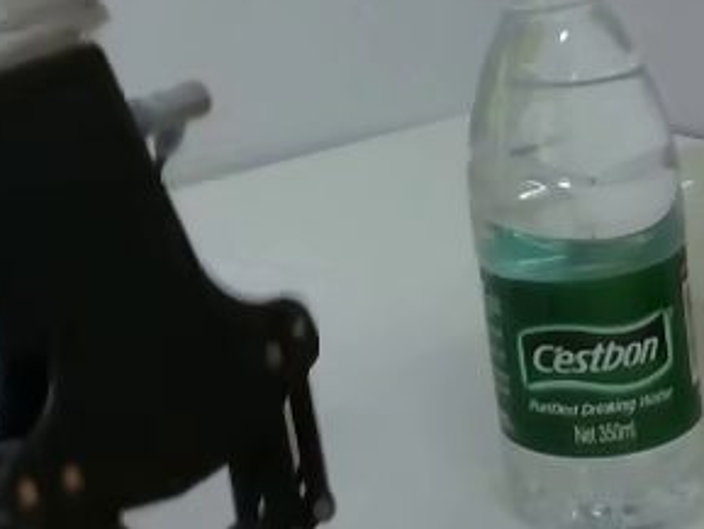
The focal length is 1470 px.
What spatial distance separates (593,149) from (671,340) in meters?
0.060

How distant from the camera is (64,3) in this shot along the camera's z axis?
27.8cm

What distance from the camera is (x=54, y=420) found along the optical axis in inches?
10.79

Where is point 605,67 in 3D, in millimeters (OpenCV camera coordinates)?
(68, -53, 394)

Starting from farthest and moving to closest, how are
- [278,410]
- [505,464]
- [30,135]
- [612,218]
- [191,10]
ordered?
[191,10] → [505,464] → [612,218] → [278,410] → [30,135]

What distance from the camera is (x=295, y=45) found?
37.74 inches

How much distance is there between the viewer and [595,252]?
1.310ft

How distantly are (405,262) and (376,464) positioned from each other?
0.743 ft

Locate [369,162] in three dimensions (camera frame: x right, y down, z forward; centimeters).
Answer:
(1.1, -6.5, 92.8)

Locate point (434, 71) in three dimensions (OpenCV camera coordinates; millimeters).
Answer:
(57, -132, 1005)

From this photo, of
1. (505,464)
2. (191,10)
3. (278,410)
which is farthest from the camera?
(191,10)

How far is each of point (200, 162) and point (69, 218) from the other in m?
0.679

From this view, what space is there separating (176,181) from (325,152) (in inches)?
3.99

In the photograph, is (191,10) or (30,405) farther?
(191,10)

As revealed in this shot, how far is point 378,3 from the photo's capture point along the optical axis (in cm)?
97.6

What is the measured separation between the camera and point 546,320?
1.339ft

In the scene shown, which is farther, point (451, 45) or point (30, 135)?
point (451, 45)

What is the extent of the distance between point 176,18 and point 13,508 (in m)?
0.685

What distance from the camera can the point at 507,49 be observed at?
0.401 meters

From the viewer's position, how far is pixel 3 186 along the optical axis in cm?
27.1

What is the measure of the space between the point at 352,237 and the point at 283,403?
1.504 feet

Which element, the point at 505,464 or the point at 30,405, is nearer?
the point at 30,405

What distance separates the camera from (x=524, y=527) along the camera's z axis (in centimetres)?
44.4
